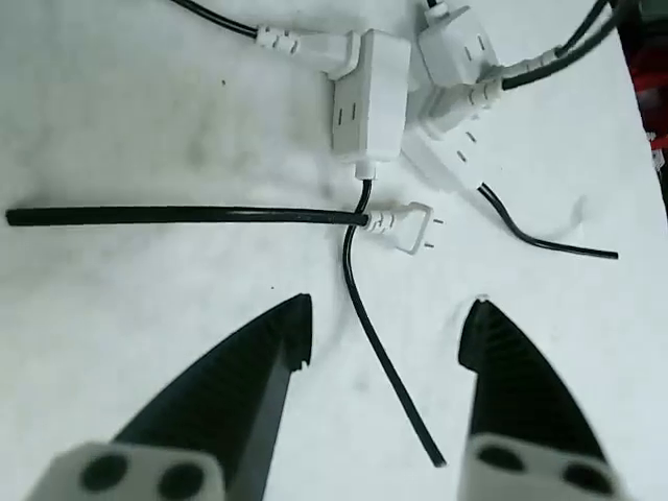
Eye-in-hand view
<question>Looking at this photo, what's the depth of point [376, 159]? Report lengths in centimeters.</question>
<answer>About 18.9 centimeters</answer>
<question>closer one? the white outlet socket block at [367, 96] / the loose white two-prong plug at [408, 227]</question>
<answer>The white outlet socket block</answer>
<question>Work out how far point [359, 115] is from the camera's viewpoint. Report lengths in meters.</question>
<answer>About 0.186 meters</answer>
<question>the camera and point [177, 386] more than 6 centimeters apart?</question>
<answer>Yes</answer>
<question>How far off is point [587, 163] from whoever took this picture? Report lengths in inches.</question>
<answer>About 13.7 inches</answer>
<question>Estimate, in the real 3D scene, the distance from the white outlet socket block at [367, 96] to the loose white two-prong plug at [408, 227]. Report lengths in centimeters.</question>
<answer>About 6.6 centimeters</answer>
